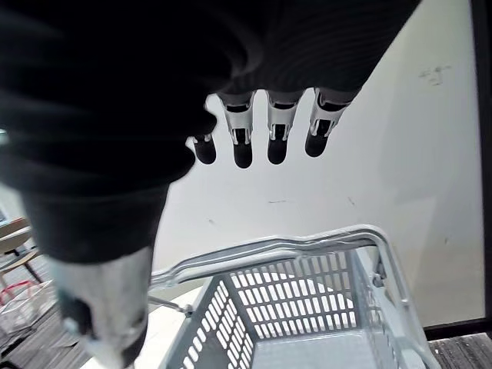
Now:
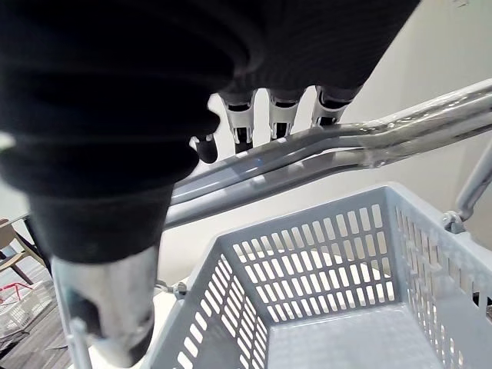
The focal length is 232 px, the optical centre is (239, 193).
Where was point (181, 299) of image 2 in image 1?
[188, 317]
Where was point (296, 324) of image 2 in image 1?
[277, 341]
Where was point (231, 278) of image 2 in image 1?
[226, 301]
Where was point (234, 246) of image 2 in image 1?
[231, 274]
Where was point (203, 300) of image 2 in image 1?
[204, 319]
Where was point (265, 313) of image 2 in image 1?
[252, 330]
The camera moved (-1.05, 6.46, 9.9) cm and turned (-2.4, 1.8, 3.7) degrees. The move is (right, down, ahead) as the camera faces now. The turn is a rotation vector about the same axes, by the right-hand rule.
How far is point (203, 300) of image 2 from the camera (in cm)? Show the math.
In image 1: (204, 319)
Lens distortion: small
With the camera's turn undone = (204, 319) rotated by (2.4, -1.8, -3.7) degrees = (205, 309)
Shift in y = 309 - 300 = 9 px, too small to triangulate
Depth by eye ≈ 27.4 cm
